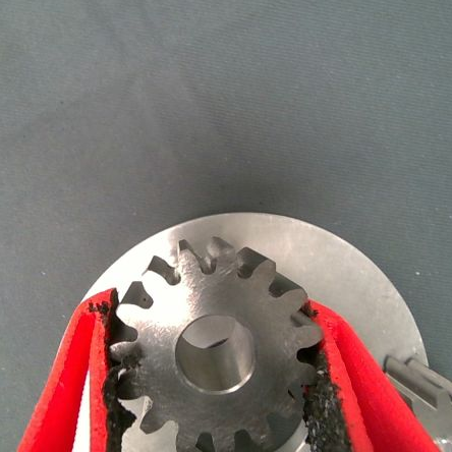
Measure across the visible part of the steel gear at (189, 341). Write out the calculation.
Actual size ≈ 3.9 cm
Opposite edges: (118, 317), (310, 382)
Size in the image = √((310 − 118)² + (382 − 317)²) = 203 px
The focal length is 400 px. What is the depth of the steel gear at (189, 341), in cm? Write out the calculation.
Depth = focal length × actual size / size in the image = 400 × 3.9 / 203 = 7.7 cm
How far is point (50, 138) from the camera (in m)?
0.146
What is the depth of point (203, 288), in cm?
7.7
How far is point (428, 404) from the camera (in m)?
0.133
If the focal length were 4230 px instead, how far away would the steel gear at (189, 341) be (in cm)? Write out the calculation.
Depth = focal length × actual size / size in the image = 4230 × 3.9 / 203 = 81.3 cm
